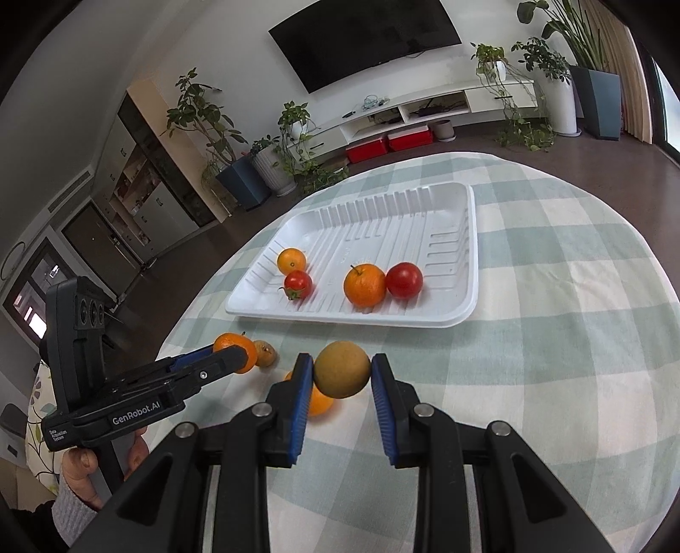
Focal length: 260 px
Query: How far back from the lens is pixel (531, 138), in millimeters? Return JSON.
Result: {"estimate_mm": 1045}
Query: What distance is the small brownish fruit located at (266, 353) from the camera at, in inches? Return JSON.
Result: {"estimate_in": 8.9}
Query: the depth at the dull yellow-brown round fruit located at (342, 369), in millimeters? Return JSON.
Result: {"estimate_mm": 112}
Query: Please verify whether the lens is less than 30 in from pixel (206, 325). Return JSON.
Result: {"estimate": true}
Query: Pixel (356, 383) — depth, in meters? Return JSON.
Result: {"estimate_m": 0.112}
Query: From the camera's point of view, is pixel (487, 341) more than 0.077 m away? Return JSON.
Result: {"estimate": true}
